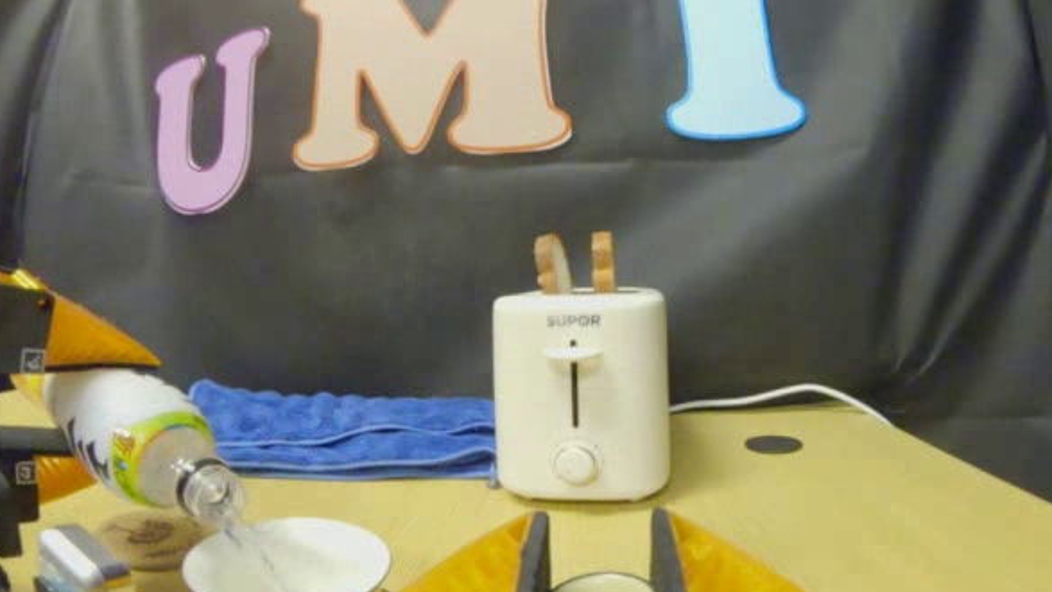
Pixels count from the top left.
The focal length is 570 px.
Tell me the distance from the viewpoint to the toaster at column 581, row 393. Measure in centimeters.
About 41.9 cm
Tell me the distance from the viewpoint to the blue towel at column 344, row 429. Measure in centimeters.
About 51.6 cm
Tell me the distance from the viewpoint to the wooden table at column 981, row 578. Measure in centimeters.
About 24.6 cm
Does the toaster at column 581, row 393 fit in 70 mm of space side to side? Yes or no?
No
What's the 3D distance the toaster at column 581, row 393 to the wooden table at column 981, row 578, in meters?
About 0.315 m
